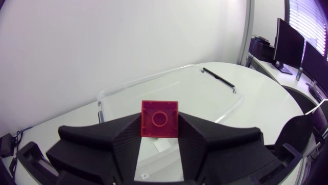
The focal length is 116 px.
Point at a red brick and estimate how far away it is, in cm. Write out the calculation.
Position in the image: (160, 119)
Edges: (159, 100), (159, 137)
Size in pixels = 137 - 100 = 37 px
Physical size: about 3.2 cm
Distance from the camera = focal length * physical size / size in pixels = 116 * 3.2 / 37 = 10.0 cm
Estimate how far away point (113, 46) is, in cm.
42.5
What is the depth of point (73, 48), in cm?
32.7
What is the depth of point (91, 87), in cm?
43.8
